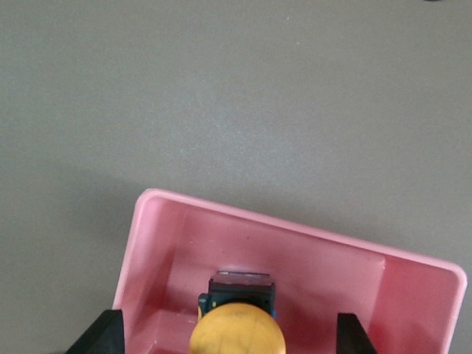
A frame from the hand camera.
Input: Nudging the pink bin at x=403, y=295 so it sits further from the image's vertical centre line means moving it which way, left or right?
Output: Right.
Input: With the camera turning rightward, would whatever is at the centre of the current view leave the shot later or earlier than the pink bin at x=403, y=295?
Output: Earlier.
